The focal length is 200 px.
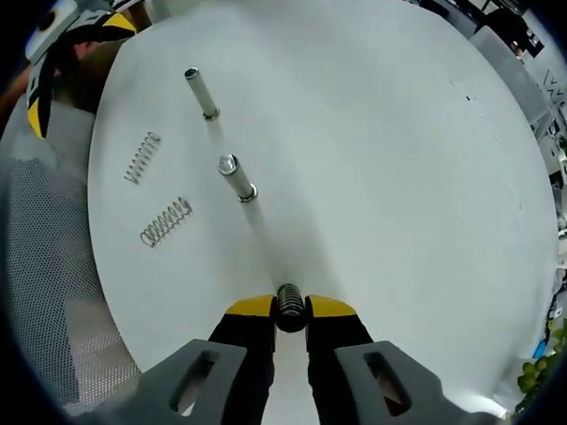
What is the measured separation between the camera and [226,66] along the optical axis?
0.599 ft

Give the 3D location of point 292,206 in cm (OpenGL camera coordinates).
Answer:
(0.7, 0.4, -15.1)

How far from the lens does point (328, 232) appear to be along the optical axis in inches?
5.81

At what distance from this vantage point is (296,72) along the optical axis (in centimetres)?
17.9

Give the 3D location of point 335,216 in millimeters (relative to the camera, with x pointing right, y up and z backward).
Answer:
(40, -3, -150)

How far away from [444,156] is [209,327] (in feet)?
0.944

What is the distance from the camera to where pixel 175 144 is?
0.532 feet

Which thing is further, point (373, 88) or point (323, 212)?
point (373, 88)

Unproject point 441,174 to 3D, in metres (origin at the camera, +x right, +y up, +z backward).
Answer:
(0.167, 0.039, -0.158)

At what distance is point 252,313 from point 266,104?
0.567 ft

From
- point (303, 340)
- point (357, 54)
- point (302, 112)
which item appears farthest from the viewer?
point (357, 54)

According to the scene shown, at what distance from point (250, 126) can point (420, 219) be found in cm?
17.5

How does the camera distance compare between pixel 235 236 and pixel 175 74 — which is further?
pixel 175 74

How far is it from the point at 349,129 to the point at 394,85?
111 millimetres

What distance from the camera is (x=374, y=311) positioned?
0.444 feet

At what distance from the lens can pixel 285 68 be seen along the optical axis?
0.181 metres

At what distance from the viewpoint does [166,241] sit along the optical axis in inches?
5.72

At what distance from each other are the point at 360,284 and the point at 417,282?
59 mm

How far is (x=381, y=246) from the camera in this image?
14.5 cm

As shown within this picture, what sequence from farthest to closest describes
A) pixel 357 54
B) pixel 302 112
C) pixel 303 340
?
pixel 357 54
pixel 302 112
pixel 303 340

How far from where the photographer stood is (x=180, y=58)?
0.191 m

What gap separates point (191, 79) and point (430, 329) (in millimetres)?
305

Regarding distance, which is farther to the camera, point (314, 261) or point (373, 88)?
point (373, 88)
